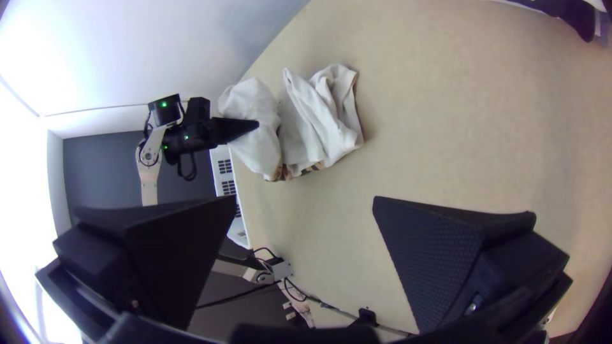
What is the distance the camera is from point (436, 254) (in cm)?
5.5

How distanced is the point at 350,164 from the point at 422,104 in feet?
0.566

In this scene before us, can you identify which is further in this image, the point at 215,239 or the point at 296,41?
the point at 296,41

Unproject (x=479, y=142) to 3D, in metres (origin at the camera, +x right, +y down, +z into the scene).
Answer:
(0.220, -0.005, 0.216)

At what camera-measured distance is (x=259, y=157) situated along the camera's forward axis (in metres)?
0.404

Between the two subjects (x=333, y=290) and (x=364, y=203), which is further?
(x=333, y=290)

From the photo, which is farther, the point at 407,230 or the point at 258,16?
the point at 258,16

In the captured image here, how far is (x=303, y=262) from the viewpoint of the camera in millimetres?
558

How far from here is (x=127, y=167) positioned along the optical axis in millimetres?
1281

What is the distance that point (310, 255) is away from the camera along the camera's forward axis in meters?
0.525

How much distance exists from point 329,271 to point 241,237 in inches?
26.92

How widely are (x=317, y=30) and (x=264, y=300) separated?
7.103ft

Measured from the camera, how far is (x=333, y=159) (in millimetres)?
386

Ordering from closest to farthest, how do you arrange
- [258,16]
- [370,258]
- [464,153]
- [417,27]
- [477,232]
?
[477,232] < [464,153] < [417,27] < [370,258] < [258,16]

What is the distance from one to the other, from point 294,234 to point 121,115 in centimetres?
129.5

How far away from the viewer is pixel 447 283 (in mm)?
47

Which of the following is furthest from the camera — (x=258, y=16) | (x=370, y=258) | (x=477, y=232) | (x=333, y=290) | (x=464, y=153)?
(x=258, y=16)

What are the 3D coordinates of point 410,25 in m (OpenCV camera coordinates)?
(0.158, -0.184, 0.269)

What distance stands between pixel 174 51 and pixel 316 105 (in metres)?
0.654

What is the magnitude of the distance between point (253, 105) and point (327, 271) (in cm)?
42.1

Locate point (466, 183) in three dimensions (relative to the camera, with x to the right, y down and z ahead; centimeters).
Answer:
(21.4, 4.9, 23.2)

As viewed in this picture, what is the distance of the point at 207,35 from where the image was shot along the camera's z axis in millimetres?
635

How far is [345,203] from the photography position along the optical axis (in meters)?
0.417
